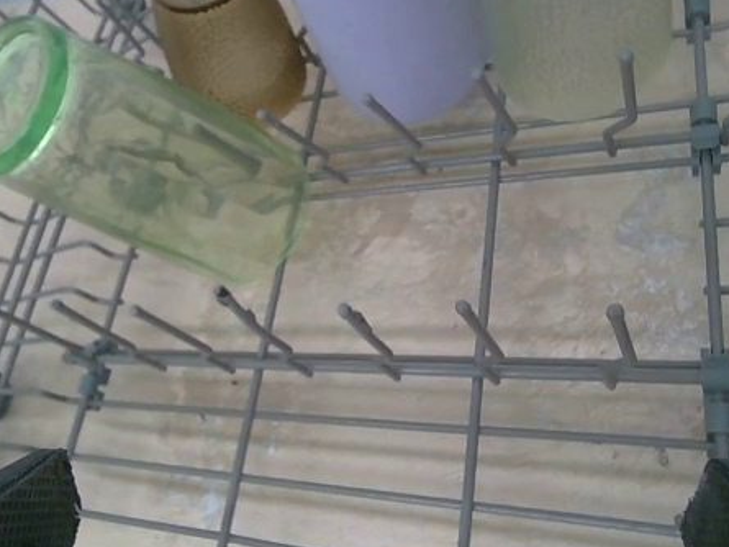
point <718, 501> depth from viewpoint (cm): 8.5
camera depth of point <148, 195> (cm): 26.1
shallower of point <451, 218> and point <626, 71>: point <626, 71>
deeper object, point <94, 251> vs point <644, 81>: point <94, 251>
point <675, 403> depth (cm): 26.0
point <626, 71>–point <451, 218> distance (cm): 11.7
